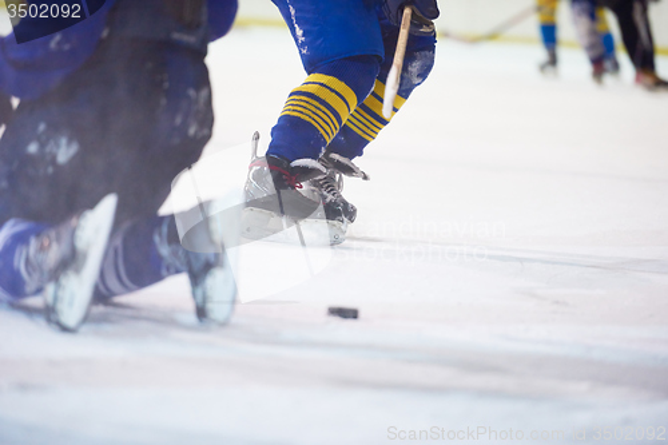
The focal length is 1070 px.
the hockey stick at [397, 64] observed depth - 121.2in.
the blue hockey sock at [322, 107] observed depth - 122.9in.
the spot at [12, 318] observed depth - 98.3in.
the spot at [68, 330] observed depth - 96.3in.
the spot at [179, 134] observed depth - 105.0in.
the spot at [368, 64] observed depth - 124.7in.
